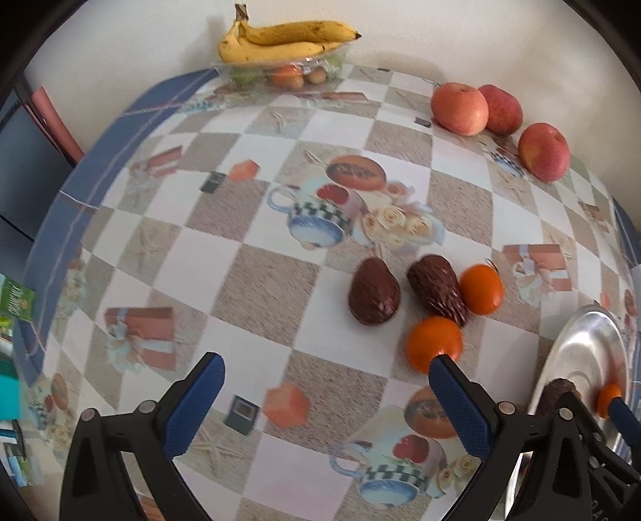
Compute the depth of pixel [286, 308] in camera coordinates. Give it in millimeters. 159
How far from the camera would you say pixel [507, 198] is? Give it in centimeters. 17.9
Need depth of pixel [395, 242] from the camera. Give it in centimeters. 17.2
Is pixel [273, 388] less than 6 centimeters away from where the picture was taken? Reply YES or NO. NO.
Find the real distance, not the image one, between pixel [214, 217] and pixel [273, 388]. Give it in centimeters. 14.1
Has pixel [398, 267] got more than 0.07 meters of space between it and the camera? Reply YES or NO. YES.
